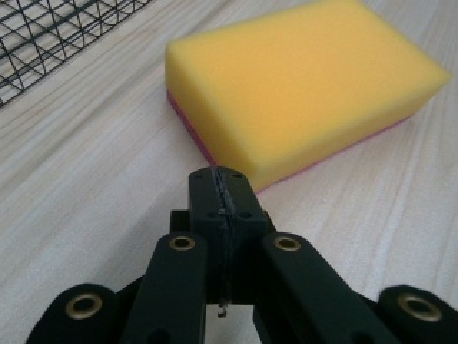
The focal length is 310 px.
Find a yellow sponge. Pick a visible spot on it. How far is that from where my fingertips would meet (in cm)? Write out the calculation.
Where the fingertips would meet: pixel (214, 192), depth ≈ 11.4 cm
Yellow sponge: pixel (291, 82), depth ≈ 12.9 cm
Forward = object depth - fingertip depth = 12.9 - 11.4 = 1.5 cm
Right of the fingertips ≈ 3.4 cm
Down from the fingertips ≈ -4.5 cm
Straight-line distance = sqrt(forward^2 + right^2 + down^2) = sqrt(1.5^2 + 3.4^2 + (-4.5)^2) = 5.8 cm
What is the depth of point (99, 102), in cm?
15.4
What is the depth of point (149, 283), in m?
0.057
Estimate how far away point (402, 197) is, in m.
0.142
